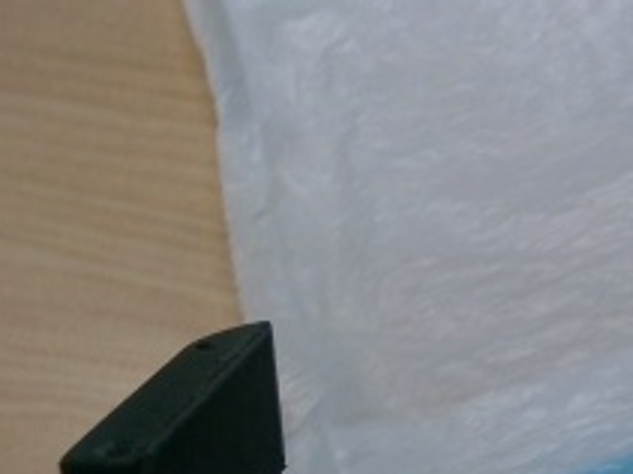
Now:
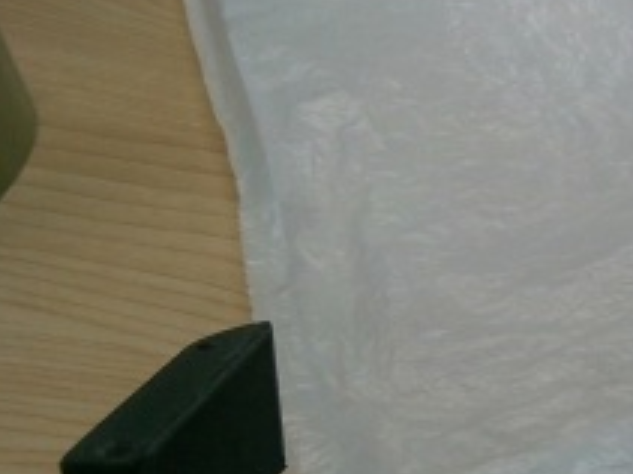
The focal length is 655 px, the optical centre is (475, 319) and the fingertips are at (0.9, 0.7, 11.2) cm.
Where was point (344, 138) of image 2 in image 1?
[330, 59]
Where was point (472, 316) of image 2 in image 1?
[465, 244]
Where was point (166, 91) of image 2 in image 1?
[143, 14]
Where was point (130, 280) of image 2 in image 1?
[102, 207]
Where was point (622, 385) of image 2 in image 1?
[624, 316]
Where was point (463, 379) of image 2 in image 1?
[454, 309]
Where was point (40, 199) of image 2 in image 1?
[7, 124]
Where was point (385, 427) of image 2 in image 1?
[369, 358]
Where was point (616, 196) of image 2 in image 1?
[620, 121]
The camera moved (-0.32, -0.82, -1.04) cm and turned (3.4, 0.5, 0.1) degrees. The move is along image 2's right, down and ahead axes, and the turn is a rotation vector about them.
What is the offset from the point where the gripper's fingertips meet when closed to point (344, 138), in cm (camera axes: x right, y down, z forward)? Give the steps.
Match in image 1: (330, 59)
Lens distortion: small
Corrected for the turn = (330, 59) rotated by (-3.4, -0.5, -0.1) degrees = (327, 103)
Shift in y = 103 − 138 = -35 px
Pixels from centre = 103 − 319 = -216 px
Depth = (focal length × move down − pixels from centre × move ahead) ÷ shift = (655 × (-0.82) − (-216) × (-1.04)) ÷ (-35) = (-537.1 − 224.64) ÷ (-35) = -761.74 ÷ (-35) = 21.8 cm
Right of the camera = (x − centre x) × depth ÷ focal length = (344 − 475) × 21.8 ÷ 655 = -4.4 cm
Down from the camera = (y − centre y) × depth ÷ focal length = (138 − 319) × 21.8 ÷ 655 = -6.0 cm
From the fingertips = (right, down, depth) − fingertips = (-4.4, -6.0, 21.8) − (0.9, 0.7, 11.2) = (-5.3, -6.7, 10.6) cm
Between the fingers? no
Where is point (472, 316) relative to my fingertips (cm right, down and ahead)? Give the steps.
Match in image 1: (465, 244)
Lens distortion: small
Corrected for the turn = (465, 244) rotated by (-3.4, -0.5, -0.1) degrees = (459, 283)
Shift in y = 283 − 316 = -33 px
Pixels from centre = 283 − 319 = -36 px
Depth = (focal length × move down − pixels from centre × move ahead) ÷ shift = (655 × (-0.82) − (-36) × (-1.04)) ÷ (-33) = (-537.1 − 37.44) ÷ (-33) = -574.54 ÷ (-33) = 17.4 cm
Right of the camera = (x − centre x) × depth ÷ focal length = (472 − 475) × 17.4 ÷ 655 = -0.1 cm
Down from the camera = (y − centre y) × depth ÷ focal length = (316 − 319) × 17.4 ÷ 655 = -0.1 cm
From the fingertips = (right, down, depth) − fingertips = (-0.1, -0.1, 17.4) − (0.9, 0.7, 11.2) = (-1.0, -0.8, 6.2) cm
Between the fingers? no
